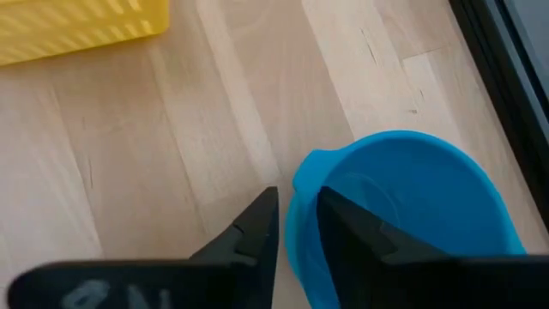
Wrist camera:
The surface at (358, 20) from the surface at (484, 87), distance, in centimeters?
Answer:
Around 9.3cm.
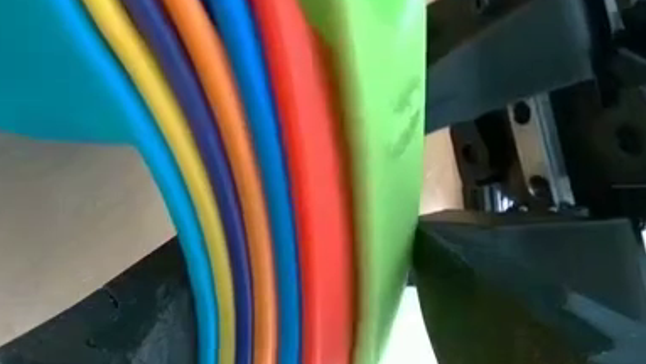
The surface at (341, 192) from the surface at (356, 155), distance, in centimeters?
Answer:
Around 0.6cm.
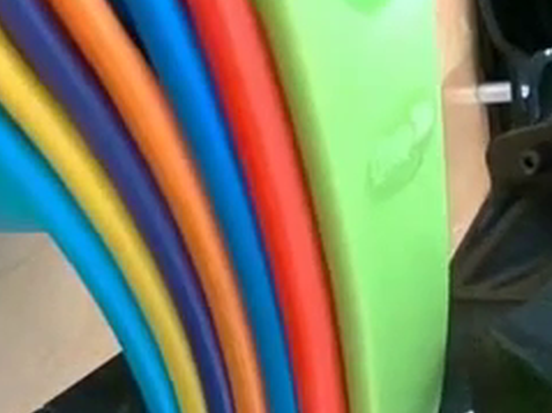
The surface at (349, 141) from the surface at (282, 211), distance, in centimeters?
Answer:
Around 1.0cm.
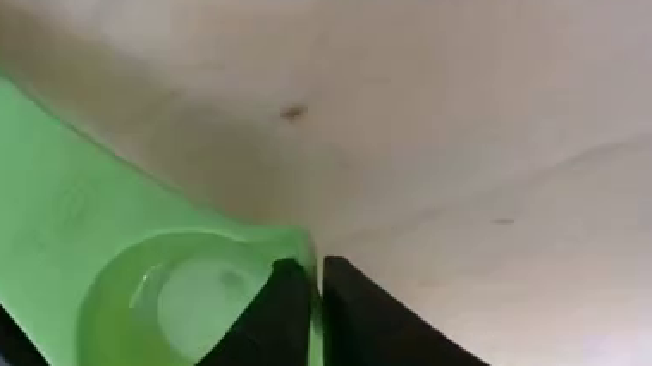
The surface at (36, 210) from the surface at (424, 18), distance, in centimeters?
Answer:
Around 9.3cm.
